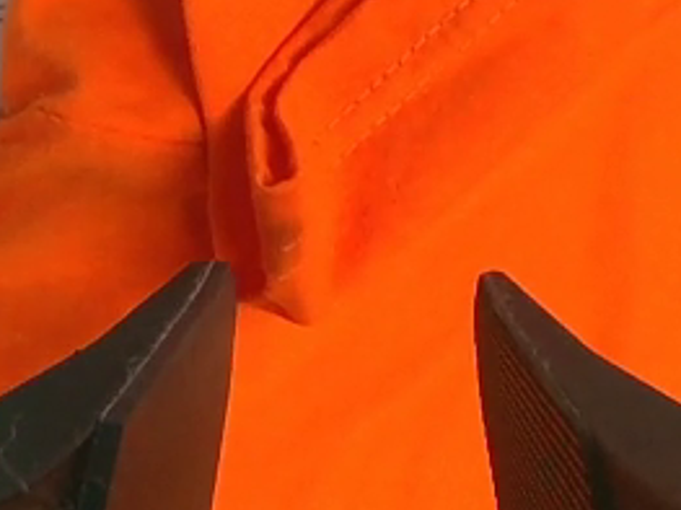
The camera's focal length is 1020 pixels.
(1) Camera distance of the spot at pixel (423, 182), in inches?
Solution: about 7.6 inches
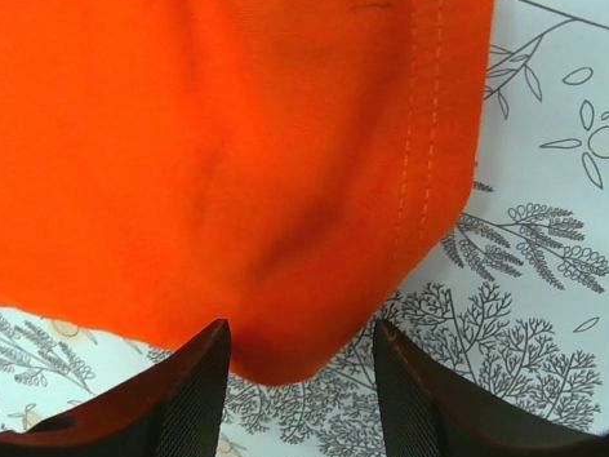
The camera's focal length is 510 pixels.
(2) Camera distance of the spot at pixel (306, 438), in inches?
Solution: about 7.1 inches
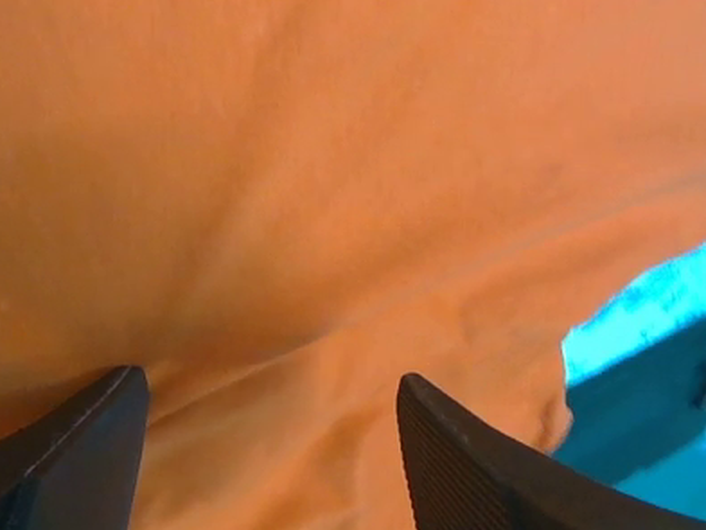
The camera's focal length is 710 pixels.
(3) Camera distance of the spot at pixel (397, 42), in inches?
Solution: about 5.7 inches
